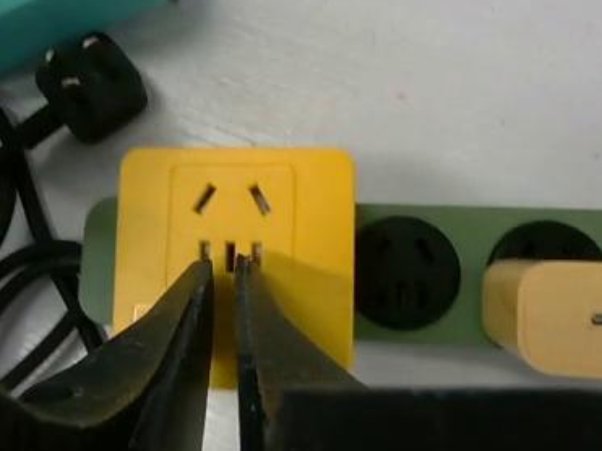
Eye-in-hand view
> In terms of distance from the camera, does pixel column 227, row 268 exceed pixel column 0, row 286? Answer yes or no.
No.
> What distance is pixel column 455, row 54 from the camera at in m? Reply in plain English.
Its depth is about 0.247 m.
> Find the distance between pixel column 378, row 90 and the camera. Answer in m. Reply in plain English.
Roughly 0.248 m.
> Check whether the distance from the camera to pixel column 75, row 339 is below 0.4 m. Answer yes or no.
Yes.
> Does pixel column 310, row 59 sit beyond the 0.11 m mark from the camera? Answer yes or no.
Yes.
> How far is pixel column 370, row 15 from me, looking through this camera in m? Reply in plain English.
Approximately 0.252 m.
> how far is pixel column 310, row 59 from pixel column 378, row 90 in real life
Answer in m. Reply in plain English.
0.030 m or so.
